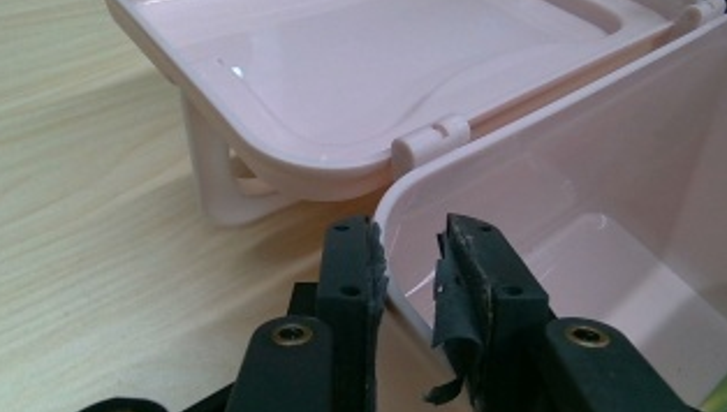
estimated 3D distance, the point at (299, 359) to the hinge at pixel (431, 140): 2.3 in.
more remote of the point at (554, 239) and the point at (366, 244): The point at (554, 239).
range to the hinge at pixel (431, 140): 4.2 in.
the point at (408, 63) z-depth: 8.1 in.
camera depth of the point at (276, 96): 7.2 in.
the point at (276, 96) ↔ the point at (554, 239) distance: 7.0 in.
range to the point at (709, 207): 9.8 in.
